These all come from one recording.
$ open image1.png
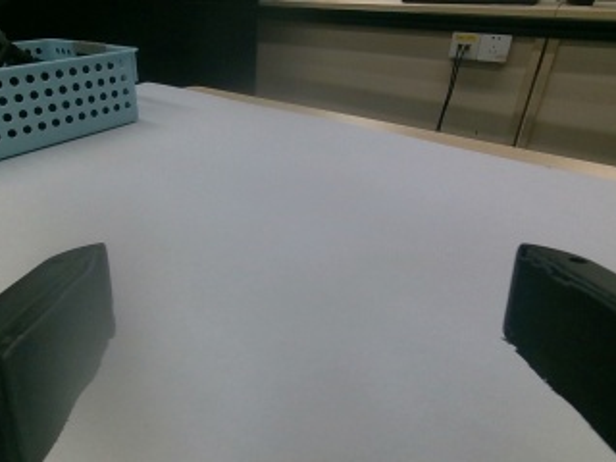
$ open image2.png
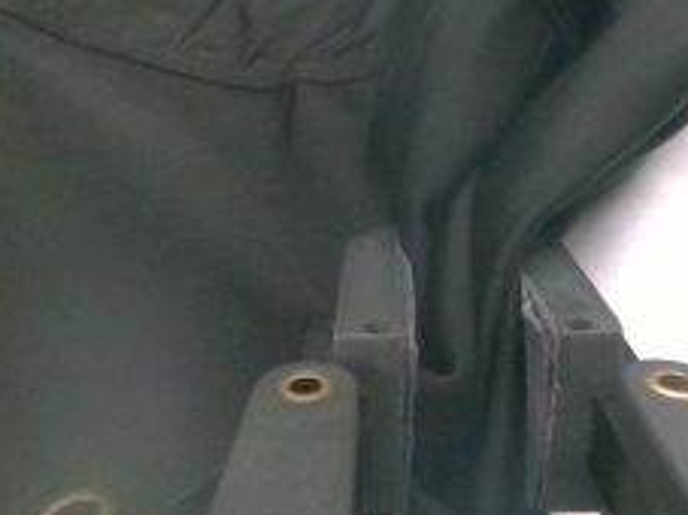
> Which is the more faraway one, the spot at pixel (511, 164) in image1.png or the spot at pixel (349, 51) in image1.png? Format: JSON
{"value": "spot at pixel (349, 51) in image1.png"}
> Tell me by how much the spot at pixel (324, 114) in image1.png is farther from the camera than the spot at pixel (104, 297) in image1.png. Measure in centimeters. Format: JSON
{"value_cm": 53.1}
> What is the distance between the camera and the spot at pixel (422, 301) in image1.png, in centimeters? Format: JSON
{"value_cm": 23.6}
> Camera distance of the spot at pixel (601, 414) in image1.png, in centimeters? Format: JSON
{"value_cm": 7.3}
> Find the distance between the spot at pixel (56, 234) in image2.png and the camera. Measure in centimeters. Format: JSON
{"value_cm": 16.4}
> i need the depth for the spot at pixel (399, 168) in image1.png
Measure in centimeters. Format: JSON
{"value_cm": 39.3}
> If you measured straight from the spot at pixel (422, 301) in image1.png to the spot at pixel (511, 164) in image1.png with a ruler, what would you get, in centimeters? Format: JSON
{"value_cm": 23.5}
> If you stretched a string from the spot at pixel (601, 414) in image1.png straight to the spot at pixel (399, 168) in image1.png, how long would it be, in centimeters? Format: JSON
{"value_cm": 33.4}
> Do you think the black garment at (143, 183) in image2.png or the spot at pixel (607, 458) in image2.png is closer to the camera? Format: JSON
{"value": "spot at pixel (607, 458) in image2.png"}
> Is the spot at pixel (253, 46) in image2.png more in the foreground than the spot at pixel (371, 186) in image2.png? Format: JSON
{"value": false}
